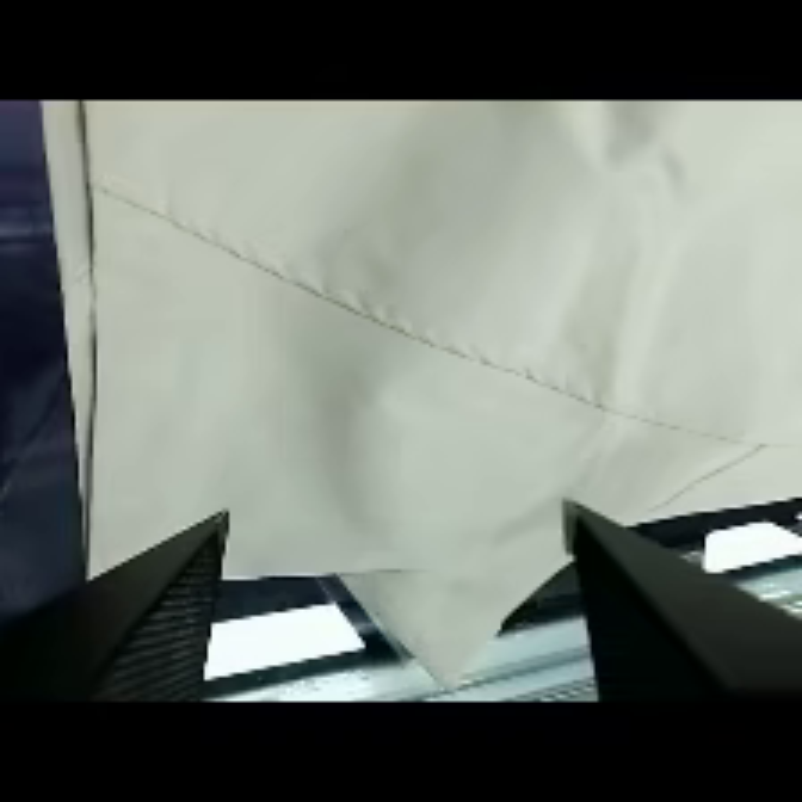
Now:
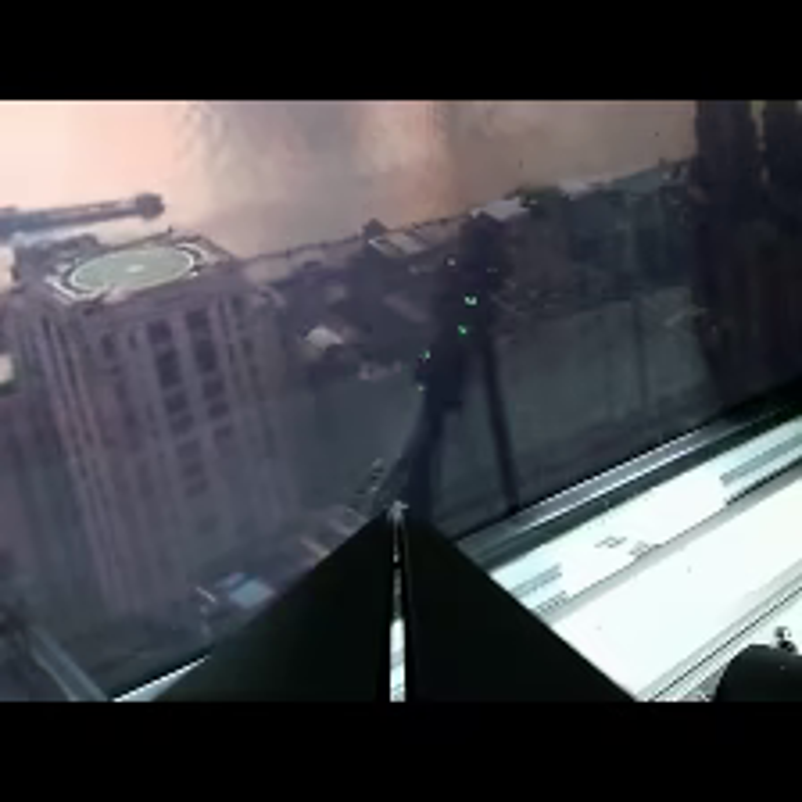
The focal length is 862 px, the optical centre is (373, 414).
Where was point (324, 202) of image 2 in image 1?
out of view
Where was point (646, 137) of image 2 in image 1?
out of view
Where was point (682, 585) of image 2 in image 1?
out of view
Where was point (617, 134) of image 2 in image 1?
out of view
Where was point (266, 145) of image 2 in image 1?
out of view
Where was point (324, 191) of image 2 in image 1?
out of view
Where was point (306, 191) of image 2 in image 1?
out of view
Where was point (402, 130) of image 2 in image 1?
out of view
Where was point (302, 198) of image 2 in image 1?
out of view
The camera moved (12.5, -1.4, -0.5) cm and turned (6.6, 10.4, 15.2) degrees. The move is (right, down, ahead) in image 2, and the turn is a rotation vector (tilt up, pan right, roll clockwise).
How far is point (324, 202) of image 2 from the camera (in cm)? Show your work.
In image 1: out of view, so can't triangulate
Depth ~ 39.2 cm
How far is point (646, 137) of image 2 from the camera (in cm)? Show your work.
In image 1: out of view, so can't triangulate
Depth ~ 51.6 cm
